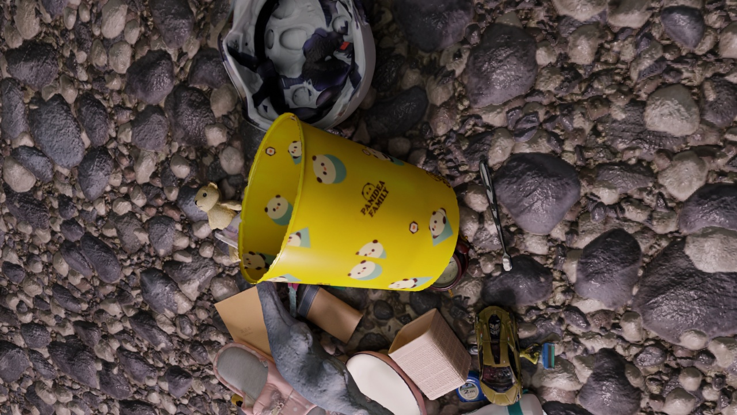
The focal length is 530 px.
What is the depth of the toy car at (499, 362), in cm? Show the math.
Edges: (494, 306), (503, 405)
Physical size ≈ 16.1 cm
Apparent size = √((503 − 494)² + (405 − 306)²) = 99 px
Distance = focal length × physical size / apparent size = 530 × 16.1 / 99 = 86.2 cm
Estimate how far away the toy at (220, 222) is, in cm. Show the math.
Edges: (196, 192), (238, 260)
Physical size ≈ 14.8 cm
Apparent size = √((238 − 196)² + (260 − 192)²) = 80 px
Distance = focal length × physical size / apparent size = 530 × 14.8 / 80 = 98.0 cm
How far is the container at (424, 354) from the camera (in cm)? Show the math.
Edges: (406, 323), (454, 390)
Physical size ≈ 13.8 cm
Apparent size = √((454 − 406)² + (390 − 323)²) = 82 px
Distance = focal length × physical size / apparent size = 530 × 13.8 / 82 = 89.2 cm
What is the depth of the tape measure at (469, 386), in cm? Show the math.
Edges: (470, 370), (479, 401)
Physical size ≈ 5.6 cm
Apparent size = √((479 − 470)² + (401 − 370)²) = 32 px
Distance = focal length × physical size / apparent size = 530 × 5.6 / 32 = 92.8 cm
